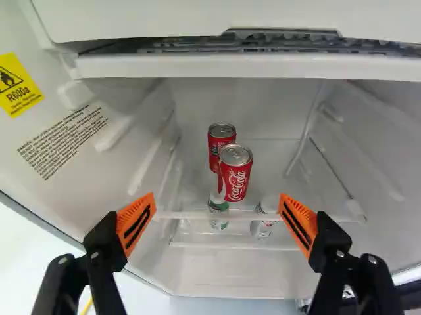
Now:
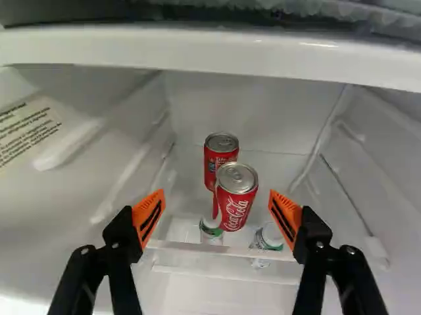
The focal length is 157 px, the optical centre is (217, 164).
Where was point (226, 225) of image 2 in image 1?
[230, 196]
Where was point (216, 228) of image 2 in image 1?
[221, 203]
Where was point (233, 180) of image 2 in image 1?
[232, 156]
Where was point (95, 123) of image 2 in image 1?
[128, 119]
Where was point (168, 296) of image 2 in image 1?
[183, 273]
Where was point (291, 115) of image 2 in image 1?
[281, 105]
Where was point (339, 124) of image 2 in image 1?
[323, 109]
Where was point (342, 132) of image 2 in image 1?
[325, 116]
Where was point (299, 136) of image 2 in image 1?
[290, 123]
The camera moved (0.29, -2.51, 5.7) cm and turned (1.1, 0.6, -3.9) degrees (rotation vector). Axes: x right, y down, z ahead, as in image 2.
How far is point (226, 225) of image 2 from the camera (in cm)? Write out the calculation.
Match in image 1: (230, 196)
Lens distortion: small
Corrected for the turn = (230, 196) rotated by (-1.1, -0.6, 3.9) degrees = (226, 200)
Shift in y = 200 - 225 = -25 px
Pixels from centre = 200 - 164 = 36 px
Depth = (focal length × move down - pixels from centre × move ahead) / shift = (157 × (-2.51) - 36 × 5.7) / (-25) = (-394.07 - 205.2) / (-25) = -599.27 / (-25) = 24.0 cm
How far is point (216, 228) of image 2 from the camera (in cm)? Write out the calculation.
Match in image 1: (221, 203)
Lens distortion: small
Corrected for the turn = (221, 203) rotated by (-1.1, -0.6, 3.9) degrees = (217, 206)
Shift in y = 206 - 228 = -22 px
Pixels from centre = 206 - 164 = 42 px
Depth = (focal length × move down - pixels from centre × move ahead) / shift = (157 × (-2.51) - 42 × 5.7) / (-22) = (-394.07 - 239.4) / (-22) = -633.47 / (-22) = 28.8 cm
